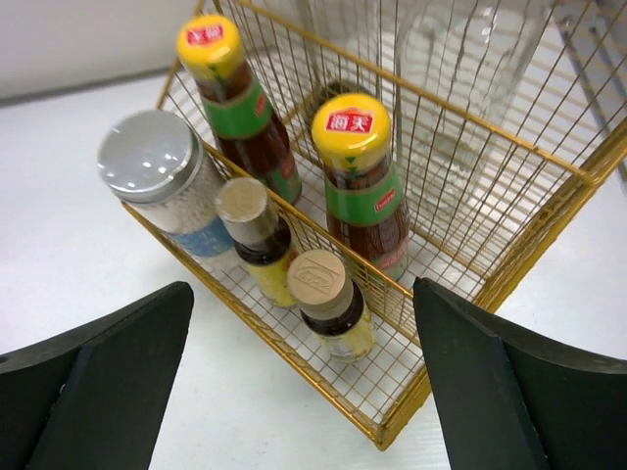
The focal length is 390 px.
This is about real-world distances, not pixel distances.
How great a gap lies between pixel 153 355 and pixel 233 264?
22.6 centimetres

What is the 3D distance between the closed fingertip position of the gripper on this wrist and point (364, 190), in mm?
59

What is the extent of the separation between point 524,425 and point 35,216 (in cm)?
54.4

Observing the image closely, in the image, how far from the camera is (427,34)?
170mm

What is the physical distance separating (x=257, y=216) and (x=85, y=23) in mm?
439

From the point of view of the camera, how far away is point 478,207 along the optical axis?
1.180 feet

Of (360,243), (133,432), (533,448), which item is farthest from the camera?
(360,243)

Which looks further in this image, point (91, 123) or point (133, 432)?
point (91, 123)

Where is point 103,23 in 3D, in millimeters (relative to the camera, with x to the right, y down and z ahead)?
(-256, -260, 462)

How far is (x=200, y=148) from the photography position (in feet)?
0.754

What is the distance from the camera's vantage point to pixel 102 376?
8.7cm

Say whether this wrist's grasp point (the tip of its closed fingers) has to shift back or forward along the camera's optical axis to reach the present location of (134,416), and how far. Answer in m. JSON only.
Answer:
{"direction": "back", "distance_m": 0.047}

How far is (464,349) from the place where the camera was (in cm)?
9.8

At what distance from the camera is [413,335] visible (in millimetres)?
333

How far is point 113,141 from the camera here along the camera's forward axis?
226mm

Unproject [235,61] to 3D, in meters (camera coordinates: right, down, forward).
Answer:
(-0.040, -0.089, 0.194)

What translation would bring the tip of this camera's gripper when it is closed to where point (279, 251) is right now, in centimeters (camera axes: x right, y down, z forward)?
(-1.6, -1.1, 8.5)

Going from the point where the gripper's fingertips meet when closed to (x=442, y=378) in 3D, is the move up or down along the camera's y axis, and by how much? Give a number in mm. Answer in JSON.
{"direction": "down", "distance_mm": 23}

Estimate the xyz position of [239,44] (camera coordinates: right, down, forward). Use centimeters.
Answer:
(-3.8, -9.7, 19.2)

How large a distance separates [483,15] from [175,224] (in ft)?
0.672

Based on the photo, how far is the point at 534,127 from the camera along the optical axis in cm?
38.9

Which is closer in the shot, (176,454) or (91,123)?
(176,454)

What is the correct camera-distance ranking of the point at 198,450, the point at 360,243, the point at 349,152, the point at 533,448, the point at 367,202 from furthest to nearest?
the point at 198,450
the point at 360,243
the point at 367,202
the point at 349,152
the point at 533,448

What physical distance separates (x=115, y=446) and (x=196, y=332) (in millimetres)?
294

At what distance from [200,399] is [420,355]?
20.2 cm

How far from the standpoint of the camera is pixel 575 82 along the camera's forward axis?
1.296 ft

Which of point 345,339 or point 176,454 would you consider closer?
point 345,339
